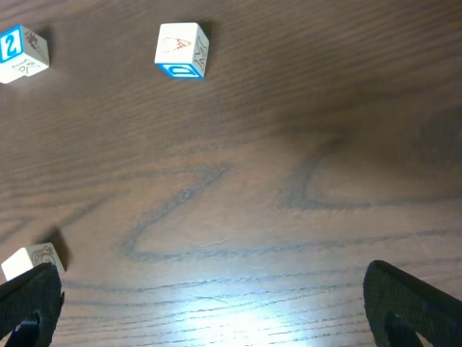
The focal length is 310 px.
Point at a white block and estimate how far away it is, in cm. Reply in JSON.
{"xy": [182, 52], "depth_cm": 22.3}
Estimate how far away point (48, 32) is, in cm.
30.3
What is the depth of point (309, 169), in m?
0.21
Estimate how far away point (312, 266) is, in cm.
20.9
